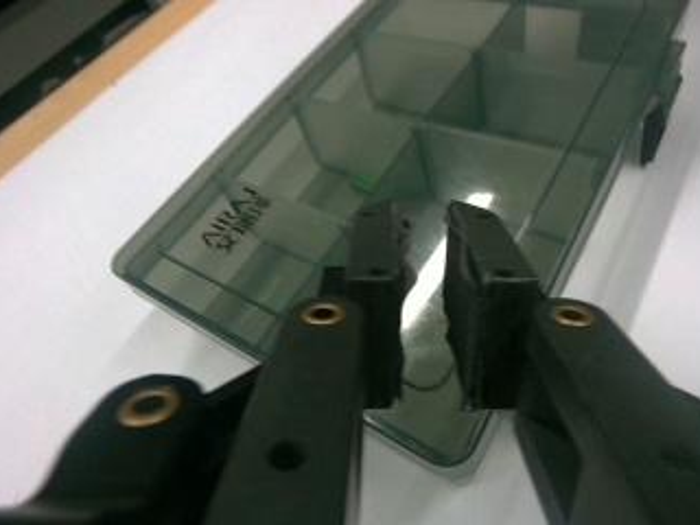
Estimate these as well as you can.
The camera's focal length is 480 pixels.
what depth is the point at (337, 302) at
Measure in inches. About 3.1 in from the camera.
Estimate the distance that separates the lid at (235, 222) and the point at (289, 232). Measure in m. Around 0.021 m, point to point.
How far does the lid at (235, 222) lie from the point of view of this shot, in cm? The camera is 16.5 cm from the lid at (235, 222).
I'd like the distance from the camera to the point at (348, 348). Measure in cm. Depth: 6.9 cm.
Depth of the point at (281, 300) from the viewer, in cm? It's 14.2 cm away.
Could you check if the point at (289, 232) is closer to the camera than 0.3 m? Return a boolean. True
